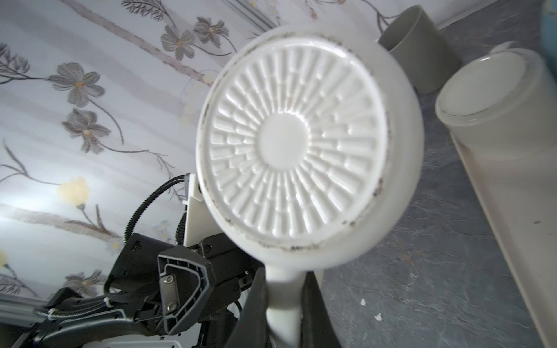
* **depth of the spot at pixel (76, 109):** 54cm
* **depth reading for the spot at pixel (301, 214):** 7cm
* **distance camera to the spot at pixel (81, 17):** 52cm
